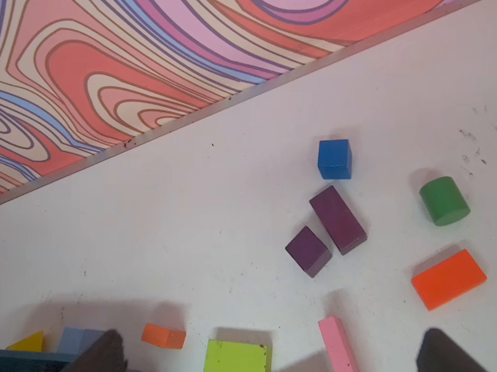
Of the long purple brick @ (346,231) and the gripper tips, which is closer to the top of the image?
The long purple brick @ (346,231).
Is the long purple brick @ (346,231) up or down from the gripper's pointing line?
Down.
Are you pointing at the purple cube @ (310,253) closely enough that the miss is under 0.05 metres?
No.
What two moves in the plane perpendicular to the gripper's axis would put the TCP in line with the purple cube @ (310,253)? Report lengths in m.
Right by 0.035 metres, down by 0.115 metres.
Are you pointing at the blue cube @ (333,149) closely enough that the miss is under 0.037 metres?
No.
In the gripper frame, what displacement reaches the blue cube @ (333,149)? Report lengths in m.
Right by 0.062 metres, down by 0.050 metres, forward by 0.247 metres.
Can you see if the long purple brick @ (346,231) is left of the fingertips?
No.
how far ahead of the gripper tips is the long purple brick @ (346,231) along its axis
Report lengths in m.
0.188 metres.
